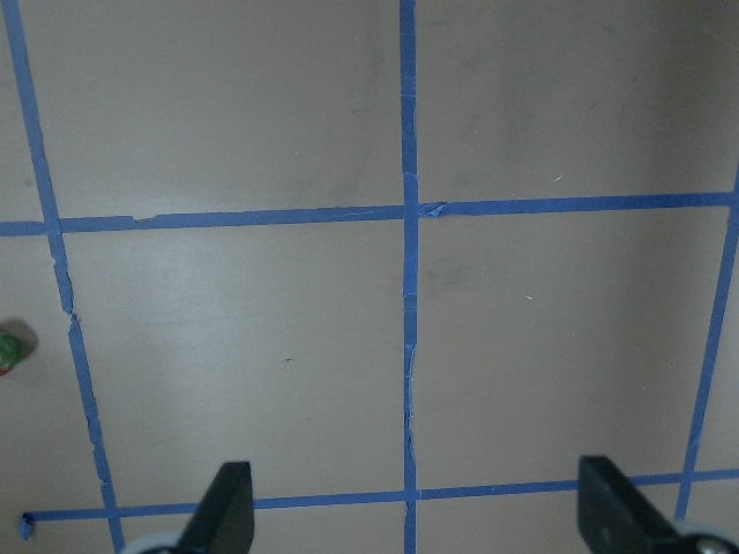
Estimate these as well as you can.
As far as I can tell, point <47, 410> is 0.401 m from the camera.
In camera coordinates, point <107, 102> has a depth of 0.338 m.
From the lens, point <132, 173> is about 0.352 m away.
Looking at point <56, 65> and point <539, 443>, the one further back is point <539, 443>.
The depth at point <479, 178> is 0.365 m.
